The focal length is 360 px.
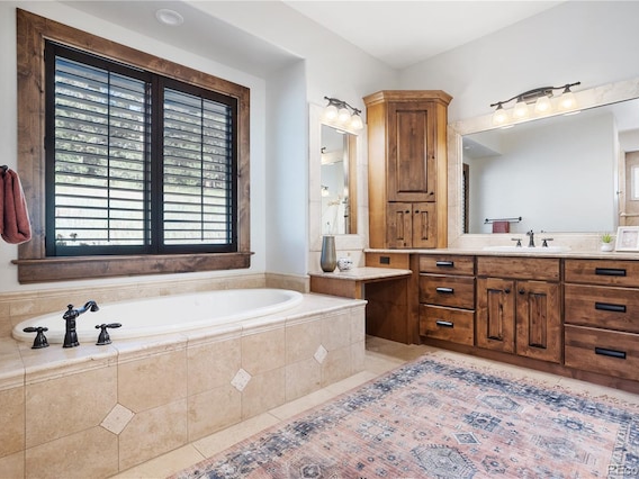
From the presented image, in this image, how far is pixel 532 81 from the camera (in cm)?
318

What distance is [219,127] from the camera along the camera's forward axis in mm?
3207

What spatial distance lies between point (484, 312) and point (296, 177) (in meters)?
1.93

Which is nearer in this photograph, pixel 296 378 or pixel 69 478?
pixel 69 478

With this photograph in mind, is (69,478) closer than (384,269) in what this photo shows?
Yes

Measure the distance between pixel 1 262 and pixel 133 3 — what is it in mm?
1825

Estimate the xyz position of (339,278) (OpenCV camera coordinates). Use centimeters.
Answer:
(16, 31, 287)

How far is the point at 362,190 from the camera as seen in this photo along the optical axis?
3.68 m

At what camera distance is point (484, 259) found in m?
2.89

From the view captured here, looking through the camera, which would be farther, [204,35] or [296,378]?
[204,35]

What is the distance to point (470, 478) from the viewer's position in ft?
4.82

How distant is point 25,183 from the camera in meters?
2.22

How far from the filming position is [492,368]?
2713 mm

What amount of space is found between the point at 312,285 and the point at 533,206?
6.80 feet

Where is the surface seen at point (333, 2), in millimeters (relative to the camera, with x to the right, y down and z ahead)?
(116, -1957, 2967)

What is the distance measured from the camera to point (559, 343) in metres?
2.54

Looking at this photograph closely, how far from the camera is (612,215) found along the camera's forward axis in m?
2.76

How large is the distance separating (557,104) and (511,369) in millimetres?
2210

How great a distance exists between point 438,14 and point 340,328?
2.81 metres

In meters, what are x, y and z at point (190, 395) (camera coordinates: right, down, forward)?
(-0.63, 0.76, 1.75)

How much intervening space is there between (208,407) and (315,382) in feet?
2.46

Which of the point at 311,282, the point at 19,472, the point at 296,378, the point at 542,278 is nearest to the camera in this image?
the point at 19,472

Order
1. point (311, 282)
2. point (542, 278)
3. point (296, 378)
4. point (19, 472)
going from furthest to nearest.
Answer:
1. point (311, 282)
2. point (542, 278)
3. point (296, 378)
4. point (19, 472)
